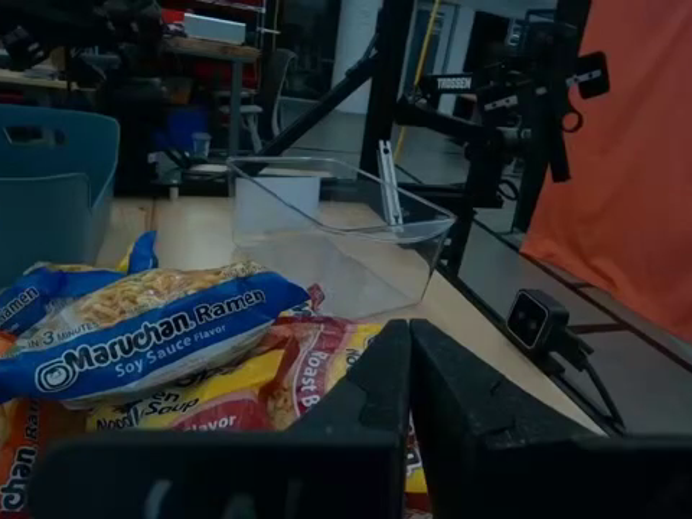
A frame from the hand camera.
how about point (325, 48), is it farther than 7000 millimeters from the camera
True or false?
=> False.
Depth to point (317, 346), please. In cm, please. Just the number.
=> 28.4
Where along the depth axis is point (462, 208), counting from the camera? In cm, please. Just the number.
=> 86.3
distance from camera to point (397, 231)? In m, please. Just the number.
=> 0.396
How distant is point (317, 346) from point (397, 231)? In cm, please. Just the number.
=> 14.8
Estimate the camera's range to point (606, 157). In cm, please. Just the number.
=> 216.8
